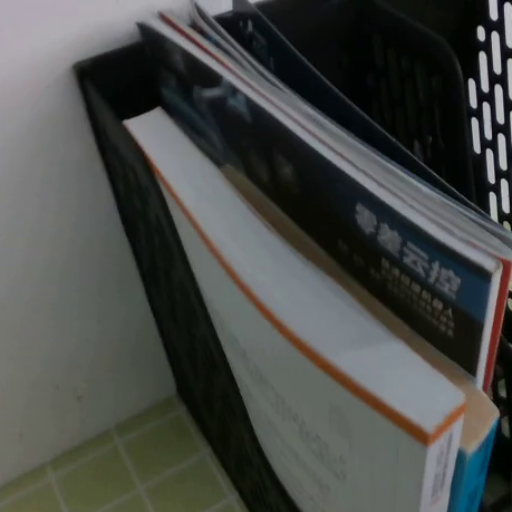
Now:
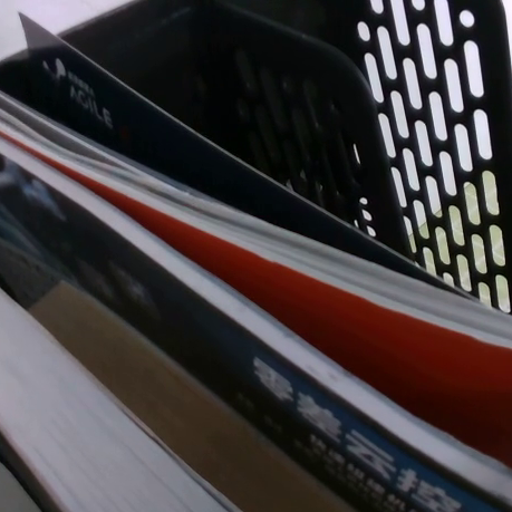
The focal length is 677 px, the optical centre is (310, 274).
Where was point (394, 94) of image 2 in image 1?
[497, 86]
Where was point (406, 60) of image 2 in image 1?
[509, 60]
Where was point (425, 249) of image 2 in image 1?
[506, 222]
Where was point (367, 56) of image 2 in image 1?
[481, 53]
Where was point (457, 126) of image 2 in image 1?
out of view
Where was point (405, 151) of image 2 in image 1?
[499, 135]
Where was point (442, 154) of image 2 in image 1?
out of view
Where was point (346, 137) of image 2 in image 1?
[441, 108]
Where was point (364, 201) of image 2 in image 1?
[446, 159]
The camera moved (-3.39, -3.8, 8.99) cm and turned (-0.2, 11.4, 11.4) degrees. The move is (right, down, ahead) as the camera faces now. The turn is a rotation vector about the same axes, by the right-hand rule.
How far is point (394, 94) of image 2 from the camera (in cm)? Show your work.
Match in image 1: (497, 86)
Lens distortion: small
Corrected for the turn = (497, 86) rotated by (0.2, -11.4, -11.4) degrees = (319, 70)
Disparity in x = 319 - 394 = -75 px
Pixels from centre = 319 - 310 = 9 px
Depth = (focal length * move right - pixels from centre * move ahead) / disparity = (677 * (-3.39) - 9 * 8.99) / (-75) = (-2295.03 - 80.91) / (-75) = -2375.94 / (-75) = 31.7 cm
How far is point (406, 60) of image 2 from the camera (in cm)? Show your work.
Match in image 1: (509, 60)
Lens distortion: small
Corrected for the turn = (509, 60) rotated by (0.2, -11.4, -11.4) degrees = (326, 43)
Disparity in x = 326 - 406 = -80 px
Pixels from centre = 326 - 310 = 16 px
Depth = (focal length * move right - pixels from centre * move ahead) / disparity = (677 * (-3.39) - 16 * 8.99) / (-80) = (-2295.03 - 143.84) / (-80) = -2438.87 / (-80) = 30.5 cm
